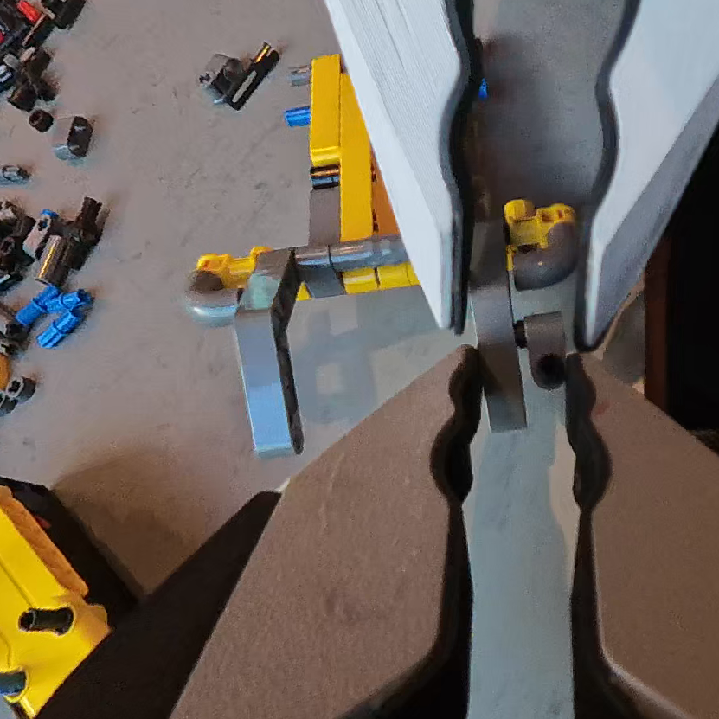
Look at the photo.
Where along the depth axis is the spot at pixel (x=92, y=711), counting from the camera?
7.2 cm
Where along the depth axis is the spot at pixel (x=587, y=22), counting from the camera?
19.3 cm
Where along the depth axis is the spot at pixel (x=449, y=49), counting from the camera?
12.2 cm
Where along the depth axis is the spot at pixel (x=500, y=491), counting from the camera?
15.6 cm
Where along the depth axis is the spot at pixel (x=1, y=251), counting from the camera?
27.7 cm
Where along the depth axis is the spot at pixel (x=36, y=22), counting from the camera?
32.8 cm
